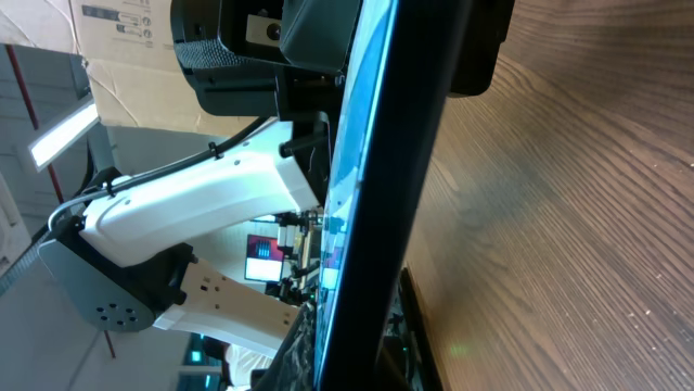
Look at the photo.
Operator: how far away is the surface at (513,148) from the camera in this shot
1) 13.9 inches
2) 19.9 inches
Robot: 1
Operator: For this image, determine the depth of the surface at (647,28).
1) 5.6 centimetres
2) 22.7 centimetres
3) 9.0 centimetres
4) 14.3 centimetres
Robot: 2
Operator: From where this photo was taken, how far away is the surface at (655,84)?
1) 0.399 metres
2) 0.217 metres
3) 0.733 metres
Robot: 2
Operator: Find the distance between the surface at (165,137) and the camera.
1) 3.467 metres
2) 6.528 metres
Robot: 1
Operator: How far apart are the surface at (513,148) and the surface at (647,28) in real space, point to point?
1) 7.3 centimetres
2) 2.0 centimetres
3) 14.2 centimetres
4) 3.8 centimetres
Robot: 3
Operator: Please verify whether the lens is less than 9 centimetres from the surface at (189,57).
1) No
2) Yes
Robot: 1
